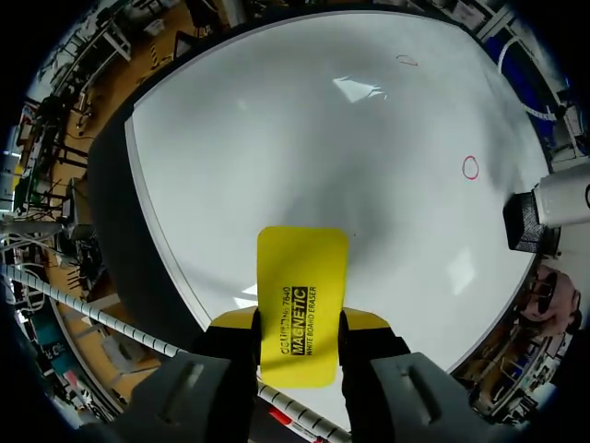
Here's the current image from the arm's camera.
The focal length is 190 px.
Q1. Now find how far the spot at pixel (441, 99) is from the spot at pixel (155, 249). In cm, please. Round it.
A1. 39 centimetres

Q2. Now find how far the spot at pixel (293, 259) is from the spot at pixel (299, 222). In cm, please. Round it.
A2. 7 centimetres

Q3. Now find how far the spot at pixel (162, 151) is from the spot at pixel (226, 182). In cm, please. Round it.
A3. 10 centimetres

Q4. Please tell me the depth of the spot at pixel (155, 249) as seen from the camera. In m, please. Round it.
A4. 0.16 metres

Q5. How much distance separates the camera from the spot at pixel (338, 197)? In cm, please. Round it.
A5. 16 centimetres

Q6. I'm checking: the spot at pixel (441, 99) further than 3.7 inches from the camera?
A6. yes

